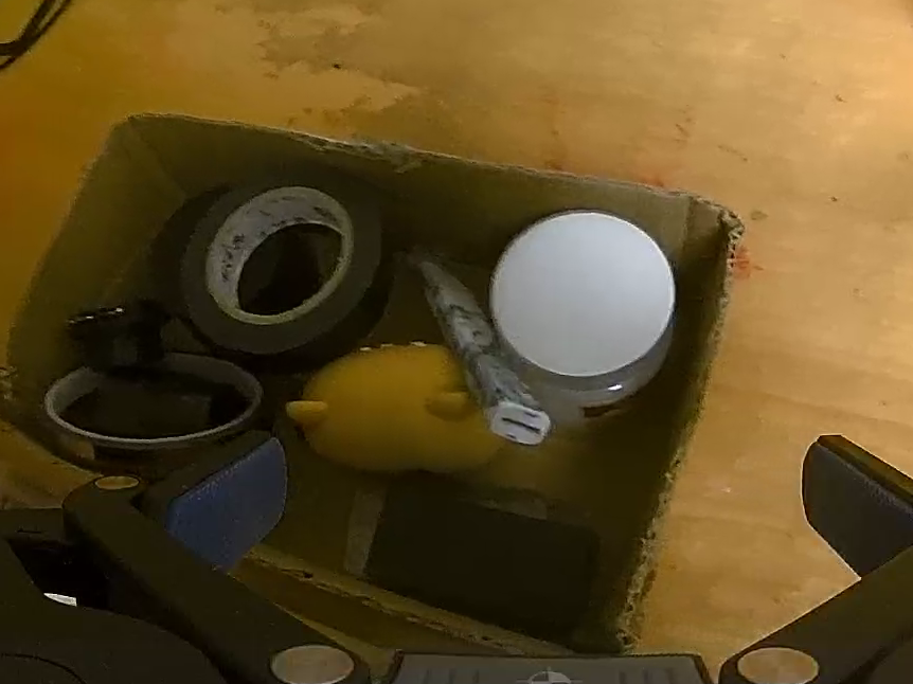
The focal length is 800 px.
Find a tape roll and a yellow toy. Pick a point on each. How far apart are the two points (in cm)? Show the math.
Tape roll: at (285, 277), depth ≈ 26.7 cm
Yellow toy: at (398, 411), depth ≈ 23.2 cm
Gap across the image ≈ 6.1 cm
Depth gap = 26.7 - 23.2 = 3.5 cm
Total distance = √(gap across the image² + depth gap²) = √(6.1² + 3.5²) = 7.0 cm
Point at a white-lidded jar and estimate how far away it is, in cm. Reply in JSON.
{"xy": [583, 313], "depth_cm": 22.6}
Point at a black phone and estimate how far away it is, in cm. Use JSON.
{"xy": [485, 559], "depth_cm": 23.5}
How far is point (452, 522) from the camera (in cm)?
24.2
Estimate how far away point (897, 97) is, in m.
0.335
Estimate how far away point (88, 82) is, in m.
0.403
